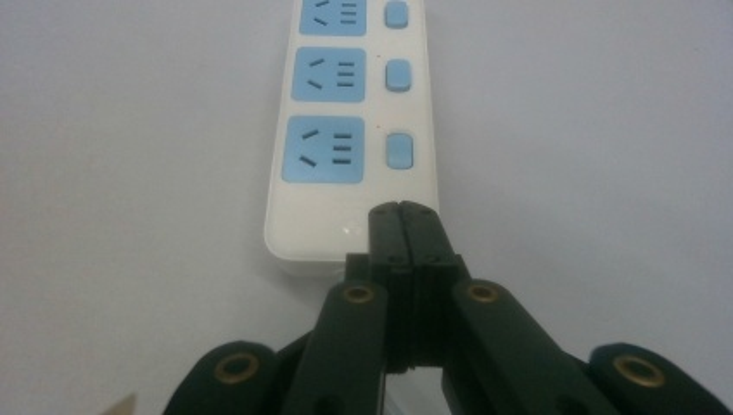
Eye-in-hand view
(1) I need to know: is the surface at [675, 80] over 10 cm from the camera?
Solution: Yes
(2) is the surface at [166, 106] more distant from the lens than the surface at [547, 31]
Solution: No
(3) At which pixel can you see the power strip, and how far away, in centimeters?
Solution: [350, 130], 17 cm
